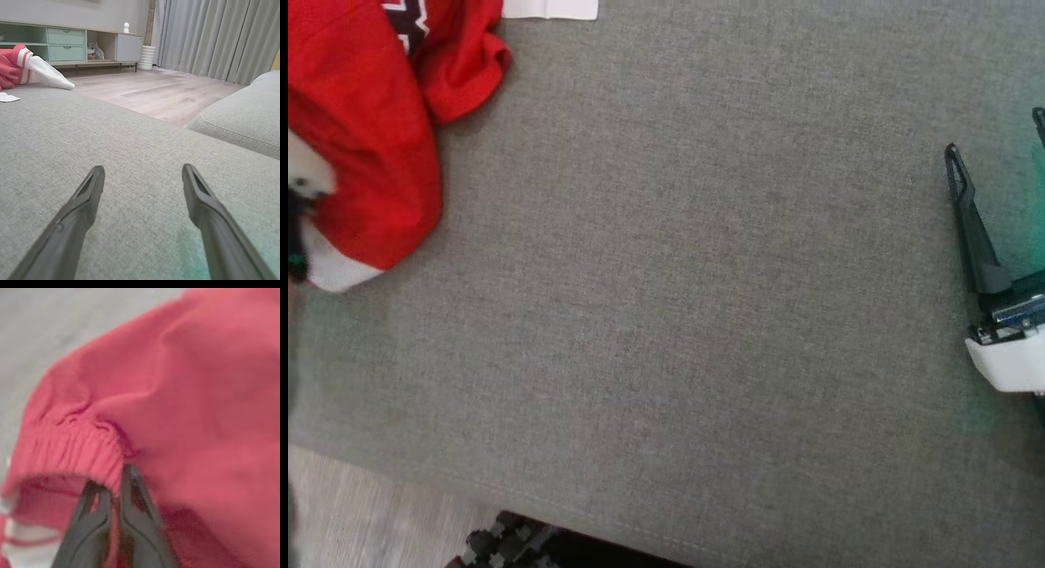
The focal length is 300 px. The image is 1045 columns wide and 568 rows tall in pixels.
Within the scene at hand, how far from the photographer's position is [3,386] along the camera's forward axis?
0.838 meters

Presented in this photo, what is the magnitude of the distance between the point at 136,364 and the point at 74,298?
45.75 inches

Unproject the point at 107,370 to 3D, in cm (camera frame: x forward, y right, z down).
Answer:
(15.0, -1.6, -2.8)

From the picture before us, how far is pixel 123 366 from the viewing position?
15.1 centimetres

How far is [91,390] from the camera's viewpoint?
0.482 ft

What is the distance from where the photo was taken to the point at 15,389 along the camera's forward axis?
2.703 ft

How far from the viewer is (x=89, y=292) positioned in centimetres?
120.6

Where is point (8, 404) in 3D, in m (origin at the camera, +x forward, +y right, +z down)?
(0.781, -0.345, -0.061)

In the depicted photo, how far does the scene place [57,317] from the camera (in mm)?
1092

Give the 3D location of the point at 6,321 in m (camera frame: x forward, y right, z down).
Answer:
(1.097, -0.488, -0.392)

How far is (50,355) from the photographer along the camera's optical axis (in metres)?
0.923

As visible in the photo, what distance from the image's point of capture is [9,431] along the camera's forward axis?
2.348ft

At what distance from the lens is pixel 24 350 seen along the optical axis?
0.953 m
